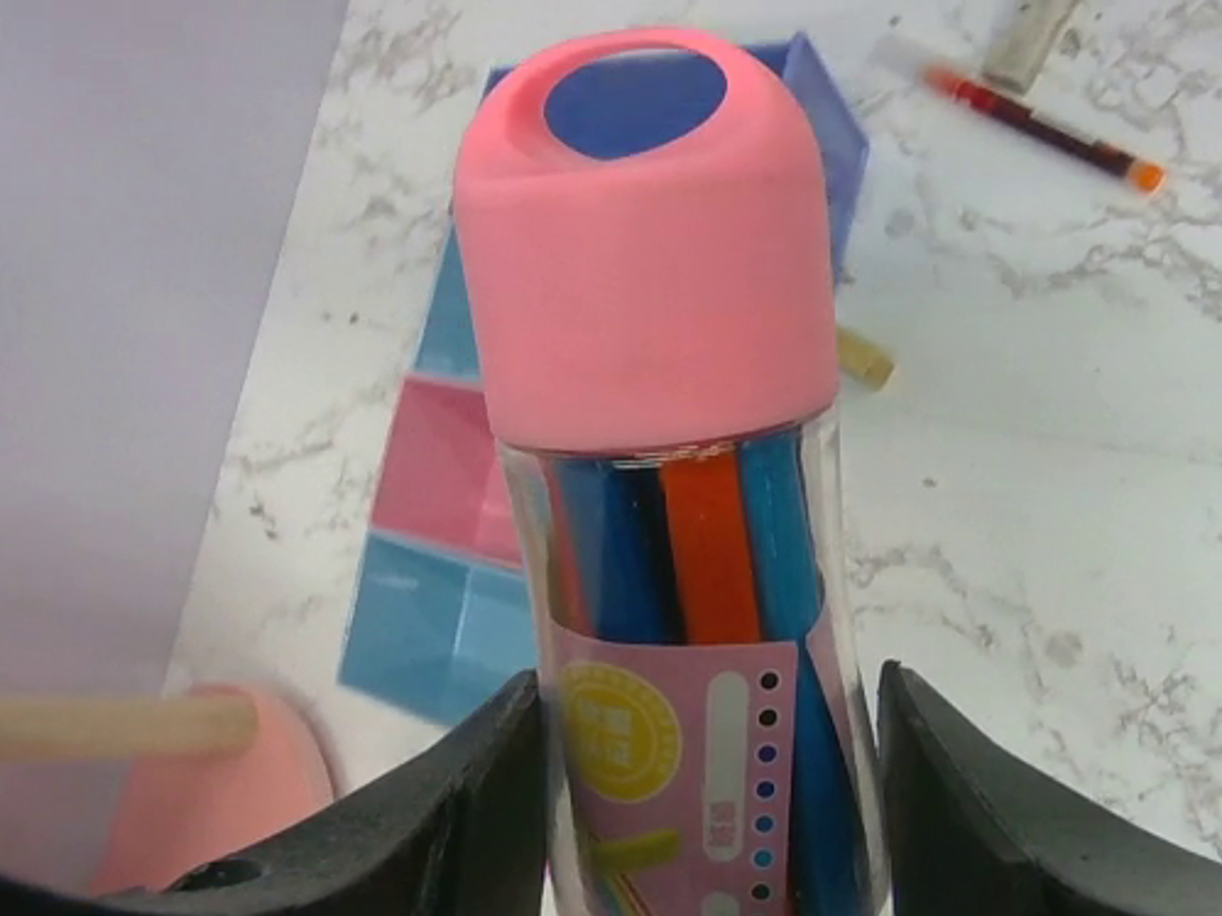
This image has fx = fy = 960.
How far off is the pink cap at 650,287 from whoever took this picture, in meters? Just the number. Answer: 0.09
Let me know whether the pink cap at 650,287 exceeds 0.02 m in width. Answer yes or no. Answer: yes
